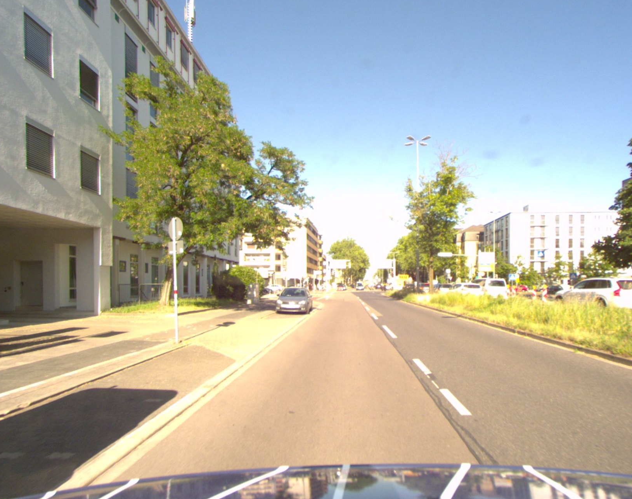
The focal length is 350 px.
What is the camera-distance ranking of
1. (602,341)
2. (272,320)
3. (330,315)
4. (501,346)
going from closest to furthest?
(602,341), (501,346), (272,320), (330,315)

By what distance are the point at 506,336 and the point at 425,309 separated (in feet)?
36.1

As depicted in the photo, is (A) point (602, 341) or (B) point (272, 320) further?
(B) point (272, 320)

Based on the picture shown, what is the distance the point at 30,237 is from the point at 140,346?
1150cm

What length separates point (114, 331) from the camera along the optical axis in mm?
12268

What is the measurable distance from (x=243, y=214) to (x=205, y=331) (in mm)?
4874

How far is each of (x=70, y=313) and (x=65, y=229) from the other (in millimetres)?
36706

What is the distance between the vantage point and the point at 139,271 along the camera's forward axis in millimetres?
21469

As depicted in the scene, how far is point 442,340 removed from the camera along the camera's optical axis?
961cm

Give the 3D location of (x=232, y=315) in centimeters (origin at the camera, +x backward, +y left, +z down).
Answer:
(-1776, 410, 338)

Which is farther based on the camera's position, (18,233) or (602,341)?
(18,233)

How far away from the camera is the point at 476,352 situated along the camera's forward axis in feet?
25.8

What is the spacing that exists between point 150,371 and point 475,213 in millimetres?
23792

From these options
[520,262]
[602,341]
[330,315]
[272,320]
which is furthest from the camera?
[520,262]

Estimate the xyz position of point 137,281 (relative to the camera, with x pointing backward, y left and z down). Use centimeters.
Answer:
(-2321, 1112, 215)

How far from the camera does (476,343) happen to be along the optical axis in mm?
8985

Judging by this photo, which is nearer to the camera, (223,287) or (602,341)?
(602,341)

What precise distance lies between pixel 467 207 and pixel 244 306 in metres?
17.3

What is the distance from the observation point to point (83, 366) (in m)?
7.15

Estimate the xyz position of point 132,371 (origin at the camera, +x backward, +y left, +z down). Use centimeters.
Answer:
(-678, 345, 233)

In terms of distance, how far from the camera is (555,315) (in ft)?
30.2

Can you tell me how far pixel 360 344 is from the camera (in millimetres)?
9521

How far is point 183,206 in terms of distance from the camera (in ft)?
54.9
